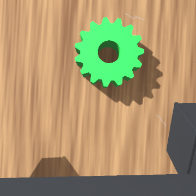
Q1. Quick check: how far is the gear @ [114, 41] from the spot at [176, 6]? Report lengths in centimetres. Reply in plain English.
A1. About 4.4 centimeters, straight-line.

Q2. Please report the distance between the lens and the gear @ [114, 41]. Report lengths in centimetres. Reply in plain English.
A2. The camera is 12.5 centimeters from the gear @ [114, 41].

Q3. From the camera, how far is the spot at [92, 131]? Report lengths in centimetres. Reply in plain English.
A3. 13.9 centimeters, roughly.

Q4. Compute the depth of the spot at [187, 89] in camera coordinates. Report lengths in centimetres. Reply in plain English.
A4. The depth is 14.0 centimeters.

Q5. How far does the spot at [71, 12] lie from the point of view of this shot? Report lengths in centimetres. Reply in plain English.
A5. 14.0 centimeters.

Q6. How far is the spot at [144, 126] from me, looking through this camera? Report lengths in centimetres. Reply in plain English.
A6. It's 14.0 centimeters away.

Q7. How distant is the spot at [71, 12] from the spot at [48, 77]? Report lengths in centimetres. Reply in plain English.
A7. They're about 3.8 centimeters apart.

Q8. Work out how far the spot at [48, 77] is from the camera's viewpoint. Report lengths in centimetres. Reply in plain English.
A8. 13.9 centimeters.

